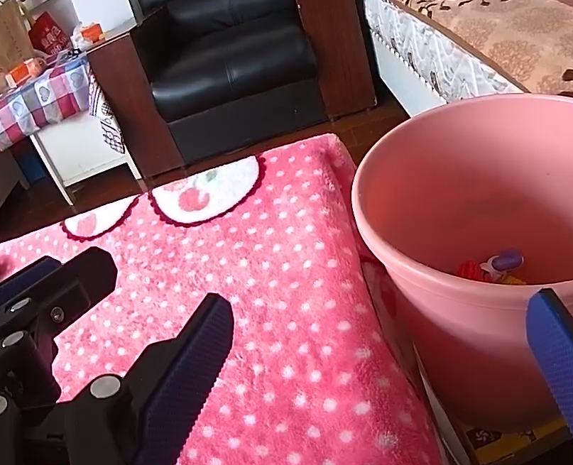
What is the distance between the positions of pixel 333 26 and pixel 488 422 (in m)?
1.236

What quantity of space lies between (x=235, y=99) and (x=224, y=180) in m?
1.053

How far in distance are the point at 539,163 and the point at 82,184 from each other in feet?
6.016

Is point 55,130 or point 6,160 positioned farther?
point 6,160

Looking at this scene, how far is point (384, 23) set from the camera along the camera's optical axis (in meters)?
1.064

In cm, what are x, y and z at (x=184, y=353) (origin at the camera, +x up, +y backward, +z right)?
(-2.6, -8.9, -2.2)

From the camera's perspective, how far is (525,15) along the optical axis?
1.661ft

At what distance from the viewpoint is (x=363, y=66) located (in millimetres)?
1344

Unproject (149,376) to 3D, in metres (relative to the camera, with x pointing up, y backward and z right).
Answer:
(-0.029, -0.082, -0.028)

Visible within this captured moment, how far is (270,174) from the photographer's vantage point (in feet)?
1.279

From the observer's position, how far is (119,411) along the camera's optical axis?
0.074 meters

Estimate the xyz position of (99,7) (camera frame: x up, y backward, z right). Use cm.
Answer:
(98.7, -171.8, -92.7)

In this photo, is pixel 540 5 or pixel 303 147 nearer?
pixel 303 147

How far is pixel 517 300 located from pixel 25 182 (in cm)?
243.8

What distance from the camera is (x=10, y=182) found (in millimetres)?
1946

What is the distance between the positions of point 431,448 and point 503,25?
1.830 ft

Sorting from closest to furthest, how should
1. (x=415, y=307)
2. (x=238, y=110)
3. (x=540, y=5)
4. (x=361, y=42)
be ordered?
(x=415, y=307)
(x=540, y=5)
(x=361, y=42)
(x=238, y=110)

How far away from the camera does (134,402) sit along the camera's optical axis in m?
0.076

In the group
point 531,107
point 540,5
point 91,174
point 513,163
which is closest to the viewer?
point 531,107

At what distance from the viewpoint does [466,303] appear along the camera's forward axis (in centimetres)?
20.3

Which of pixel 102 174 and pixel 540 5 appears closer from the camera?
pixel 540 5

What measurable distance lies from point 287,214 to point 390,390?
173 mm

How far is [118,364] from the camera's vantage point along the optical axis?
292 millimetres
